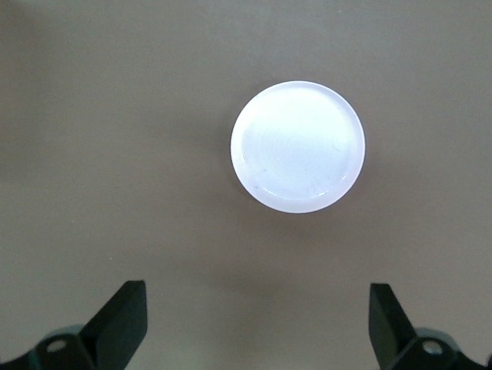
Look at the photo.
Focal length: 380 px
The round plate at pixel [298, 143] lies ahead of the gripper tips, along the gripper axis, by 15.1 in.
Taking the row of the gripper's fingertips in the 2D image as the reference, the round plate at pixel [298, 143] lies above it.
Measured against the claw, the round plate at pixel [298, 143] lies right.
